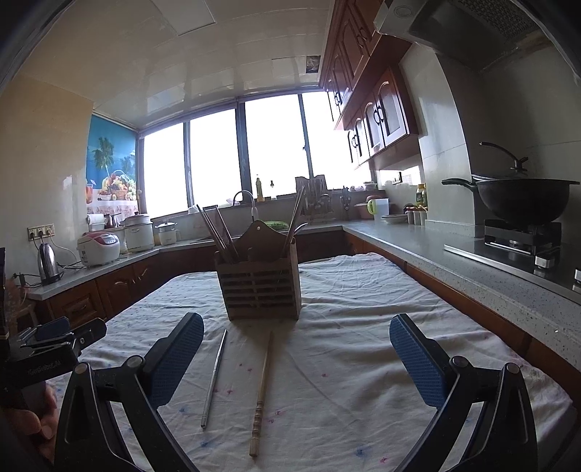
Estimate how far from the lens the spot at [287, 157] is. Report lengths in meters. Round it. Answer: approx. 2.13 meters
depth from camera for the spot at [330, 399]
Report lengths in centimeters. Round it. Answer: approx. 19 centimeters
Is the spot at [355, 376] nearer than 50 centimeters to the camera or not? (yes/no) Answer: yes
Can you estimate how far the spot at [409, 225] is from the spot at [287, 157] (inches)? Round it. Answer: approx. 58 inches
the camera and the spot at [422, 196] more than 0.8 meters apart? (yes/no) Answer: yes
